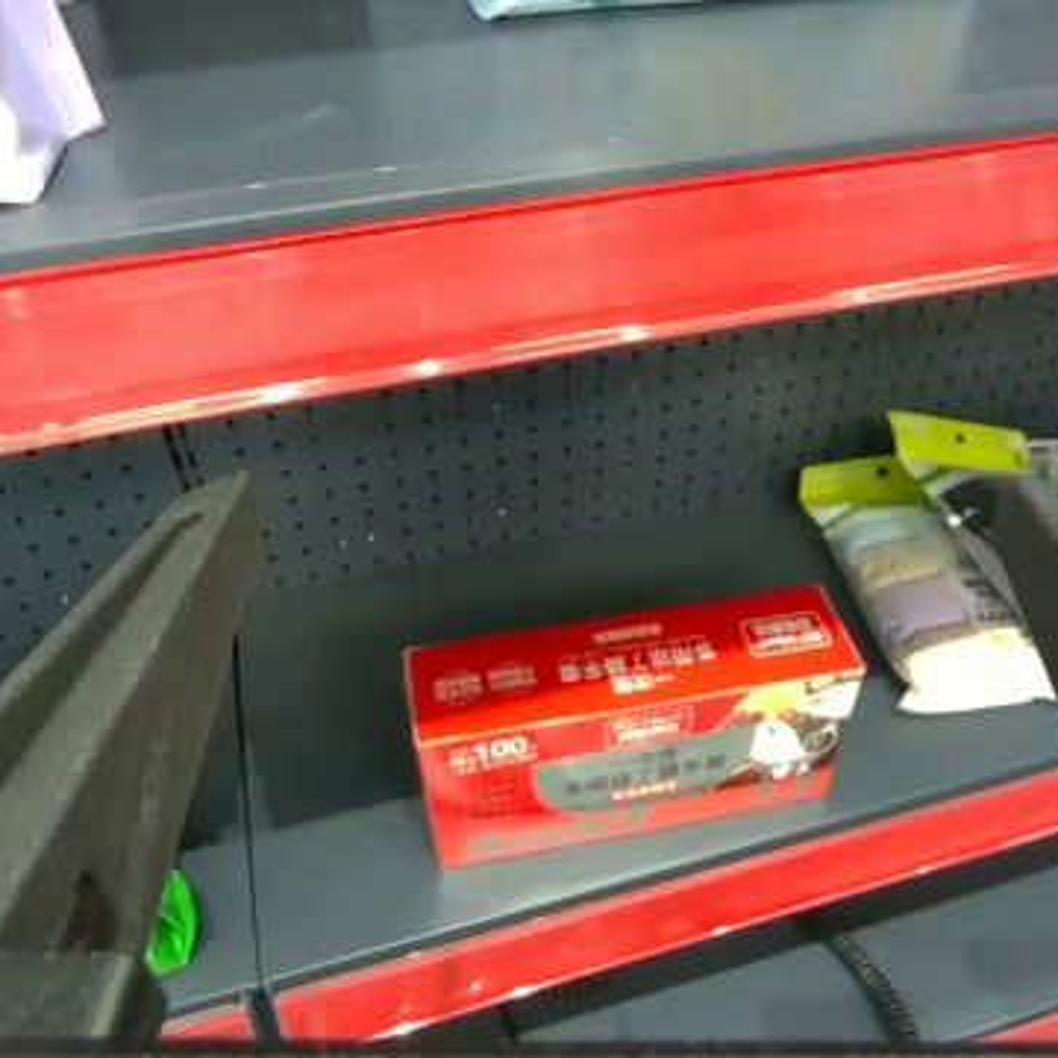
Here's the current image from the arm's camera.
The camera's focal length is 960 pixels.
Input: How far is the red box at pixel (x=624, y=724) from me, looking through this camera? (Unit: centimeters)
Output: Roughly 49.1 cm.
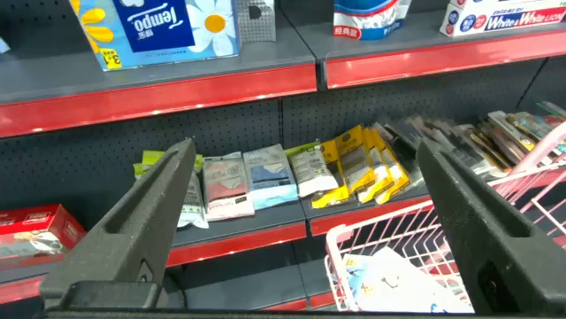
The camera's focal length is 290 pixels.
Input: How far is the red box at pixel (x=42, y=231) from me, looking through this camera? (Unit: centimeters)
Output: Roughly 58.1 cm.
